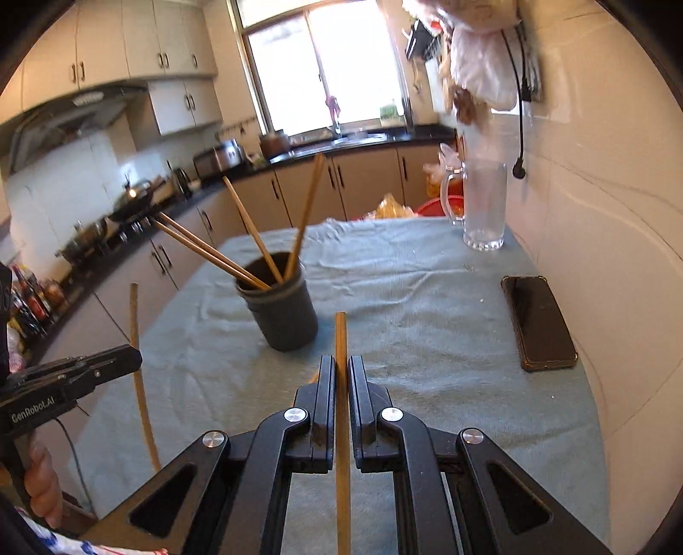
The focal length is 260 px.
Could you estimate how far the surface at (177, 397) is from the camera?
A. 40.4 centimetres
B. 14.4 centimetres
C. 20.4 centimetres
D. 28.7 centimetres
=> D. 28.7 centimetres
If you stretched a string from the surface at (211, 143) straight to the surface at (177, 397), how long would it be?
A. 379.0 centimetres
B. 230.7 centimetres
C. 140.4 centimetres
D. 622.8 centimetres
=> B. 230.7 centimetres
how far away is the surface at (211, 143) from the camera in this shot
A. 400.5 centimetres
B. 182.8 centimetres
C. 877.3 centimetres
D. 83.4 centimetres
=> B. 182.8 centimetres
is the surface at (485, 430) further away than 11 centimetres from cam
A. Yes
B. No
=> A. Yes
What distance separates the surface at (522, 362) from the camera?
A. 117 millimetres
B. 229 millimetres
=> B. 229 millimetres
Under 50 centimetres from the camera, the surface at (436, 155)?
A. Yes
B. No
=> B. No
